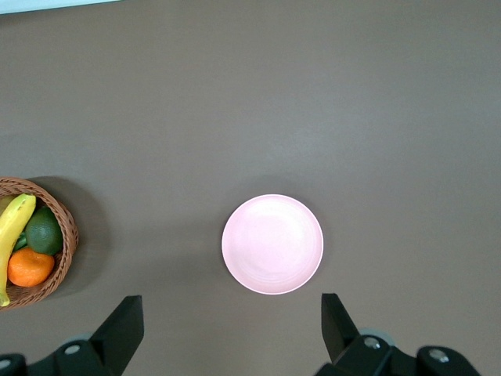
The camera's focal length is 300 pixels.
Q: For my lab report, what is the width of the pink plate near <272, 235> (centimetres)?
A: 19.4 cm
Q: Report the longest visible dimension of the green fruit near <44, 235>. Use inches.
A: 3.3 in
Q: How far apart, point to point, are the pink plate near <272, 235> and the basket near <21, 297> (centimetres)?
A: 49.0 cm
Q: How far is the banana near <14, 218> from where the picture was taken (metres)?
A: 0.530 m
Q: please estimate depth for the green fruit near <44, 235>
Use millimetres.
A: 544 mm
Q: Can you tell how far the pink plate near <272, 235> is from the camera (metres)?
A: 0.602 m
